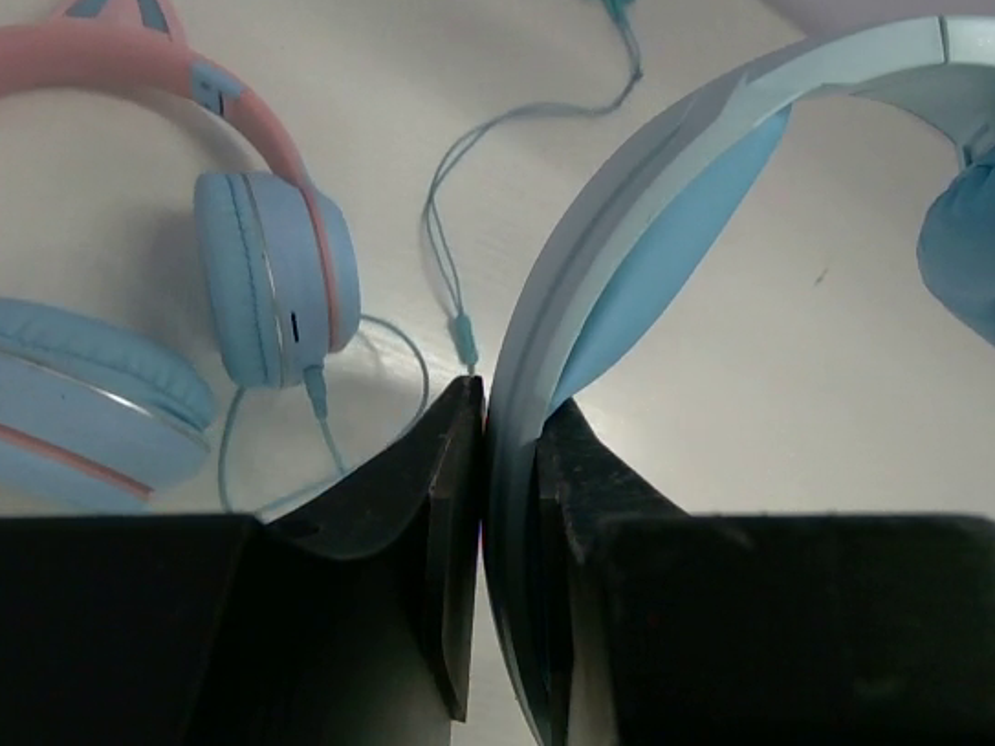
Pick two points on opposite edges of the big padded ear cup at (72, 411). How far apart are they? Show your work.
Actual span: about 5.5 cm
Endpoints: (50, 495), (97, 322)
Apparent span = sqrt((97 - 50)^2 + (495 - 322)^2) = 179 px
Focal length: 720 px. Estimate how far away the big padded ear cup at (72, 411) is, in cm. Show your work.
Distance from the camera = focal length * actual span / apparent span = 720 * 5.5 / 179 = 22.1 cm
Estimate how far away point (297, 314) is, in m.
0.253
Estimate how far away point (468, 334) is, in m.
0.360
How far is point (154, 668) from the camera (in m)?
0.030
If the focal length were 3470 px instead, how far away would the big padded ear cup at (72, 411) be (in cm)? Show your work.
Distance from the camera = focal length * actual span / apparent span = 3470 * 5.5 / 179 = 106.6 cm
